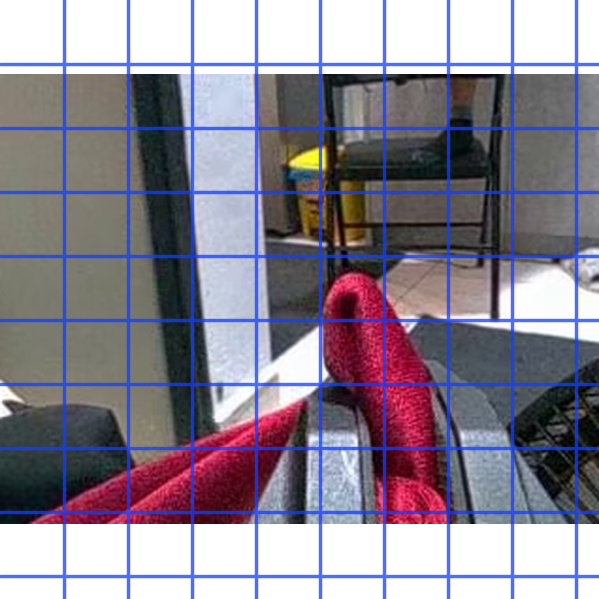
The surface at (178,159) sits 109.1 centimetres from the camera.
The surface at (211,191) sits 117.8 centimetres from the camera.
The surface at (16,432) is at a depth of 29.0 centimetres.
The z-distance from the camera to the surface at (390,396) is 9.1 centimetres.
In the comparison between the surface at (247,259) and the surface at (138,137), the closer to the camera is the surface at (138,137).
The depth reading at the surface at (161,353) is 116.7 centimetres.
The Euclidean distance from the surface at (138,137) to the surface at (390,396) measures 102.9 centimetres.
